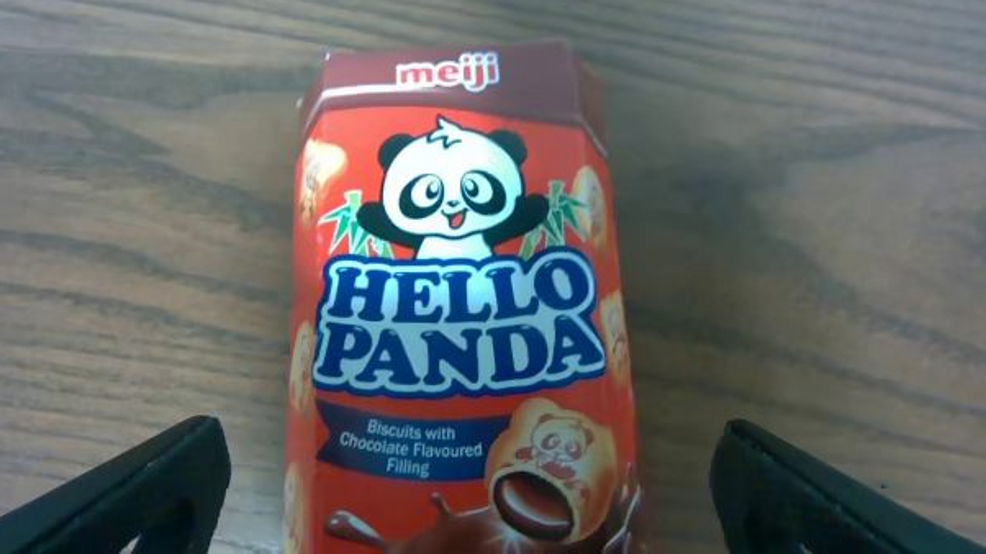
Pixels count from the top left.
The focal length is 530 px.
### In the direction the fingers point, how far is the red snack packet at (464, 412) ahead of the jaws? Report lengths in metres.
0.008 metres

